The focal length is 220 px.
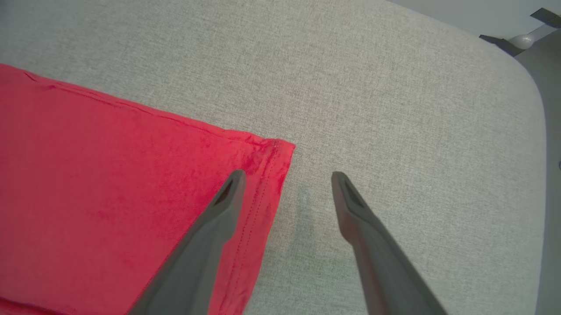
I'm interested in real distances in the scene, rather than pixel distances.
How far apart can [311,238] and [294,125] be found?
92 mm

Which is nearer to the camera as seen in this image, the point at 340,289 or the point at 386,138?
the point at 340,289

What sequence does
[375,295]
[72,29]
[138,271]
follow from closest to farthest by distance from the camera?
[375,295], [138,271], [72,29]

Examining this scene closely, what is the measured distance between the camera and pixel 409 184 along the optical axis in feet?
0.61

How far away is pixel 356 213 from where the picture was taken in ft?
0.26

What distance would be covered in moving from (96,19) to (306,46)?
0.605ft

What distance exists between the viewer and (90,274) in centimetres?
14.6

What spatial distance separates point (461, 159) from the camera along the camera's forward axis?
197 mm

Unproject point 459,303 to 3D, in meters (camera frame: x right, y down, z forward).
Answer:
(0.156, 0.128, 0.178)

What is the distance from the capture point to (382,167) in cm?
18.3

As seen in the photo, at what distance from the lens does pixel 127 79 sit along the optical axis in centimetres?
16.9

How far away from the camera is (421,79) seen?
0.675 feet

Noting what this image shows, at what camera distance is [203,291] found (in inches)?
2.42

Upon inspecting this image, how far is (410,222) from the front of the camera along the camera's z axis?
18.0cm

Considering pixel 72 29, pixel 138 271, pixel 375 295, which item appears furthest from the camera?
pixel 72 29

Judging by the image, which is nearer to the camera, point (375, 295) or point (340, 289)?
point (375, 295)

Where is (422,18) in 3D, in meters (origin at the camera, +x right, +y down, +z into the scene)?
(0.160, -0.156, 0.233)

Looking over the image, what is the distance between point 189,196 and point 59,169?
0.10m

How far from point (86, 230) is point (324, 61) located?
23.3 cm

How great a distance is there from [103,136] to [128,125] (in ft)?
0.07

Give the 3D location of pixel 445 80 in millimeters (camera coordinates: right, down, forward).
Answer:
(166, -77, 210)

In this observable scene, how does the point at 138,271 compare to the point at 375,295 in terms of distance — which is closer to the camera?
the point at 375,295

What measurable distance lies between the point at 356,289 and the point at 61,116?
0.27 meters
